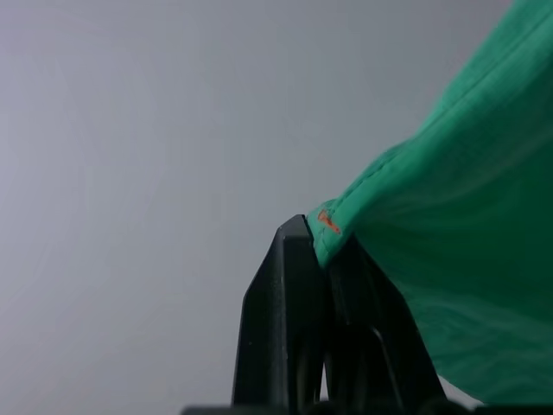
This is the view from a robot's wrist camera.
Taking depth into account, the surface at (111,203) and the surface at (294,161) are 29 centimeters apart.
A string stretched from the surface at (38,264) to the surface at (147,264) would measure 19 centimeters.
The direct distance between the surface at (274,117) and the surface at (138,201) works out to 25 centimeters.
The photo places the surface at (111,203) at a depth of 53 centimeters.
